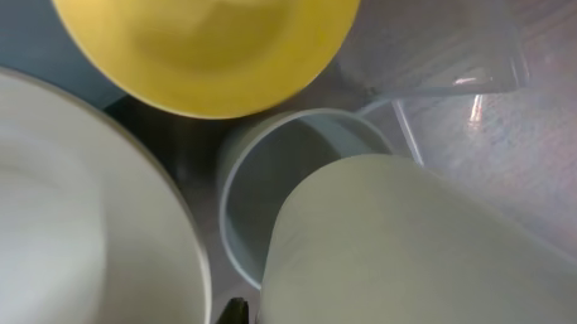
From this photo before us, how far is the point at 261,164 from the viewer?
0.807 feet

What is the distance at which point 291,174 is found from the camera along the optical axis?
252 millimetres

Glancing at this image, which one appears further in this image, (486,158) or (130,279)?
(486,158)

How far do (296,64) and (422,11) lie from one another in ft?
0.389

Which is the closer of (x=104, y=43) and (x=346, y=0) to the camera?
(x=104, y=43)

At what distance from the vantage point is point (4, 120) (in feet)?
0.524

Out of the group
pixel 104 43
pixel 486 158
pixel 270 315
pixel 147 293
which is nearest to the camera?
pixel 270 315

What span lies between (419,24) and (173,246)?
7.73 inches

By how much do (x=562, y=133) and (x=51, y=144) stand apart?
1.106 ft

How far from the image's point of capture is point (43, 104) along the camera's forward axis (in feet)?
0.488

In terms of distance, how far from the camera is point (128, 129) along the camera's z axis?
215 mm

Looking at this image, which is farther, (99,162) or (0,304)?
(0,304)

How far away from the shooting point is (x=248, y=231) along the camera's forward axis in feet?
0.819

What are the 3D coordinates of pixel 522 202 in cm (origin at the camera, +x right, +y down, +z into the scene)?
(17.5, 3.1, 31.8)

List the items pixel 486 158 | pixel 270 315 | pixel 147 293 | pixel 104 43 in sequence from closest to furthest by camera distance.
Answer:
pixel 270 315 < pixel 104 43 < pixel 147 293 < pixel 486 158

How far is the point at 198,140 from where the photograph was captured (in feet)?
0.752

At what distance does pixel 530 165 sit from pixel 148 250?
27.7 cm

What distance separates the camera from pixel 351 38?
0.811 feet

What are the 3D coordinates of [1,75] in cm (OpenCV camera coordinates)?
(-10.1, -3.1, 13.7)

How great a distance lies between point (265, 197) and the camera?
0.251 meters

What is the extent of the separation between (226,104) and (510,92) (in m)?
0.217

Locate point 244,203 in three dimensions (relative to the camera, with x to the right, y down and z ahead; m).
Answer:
(-0.027, 0.025, 0.247)

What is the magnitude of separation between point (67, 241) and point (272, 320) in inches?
6.50
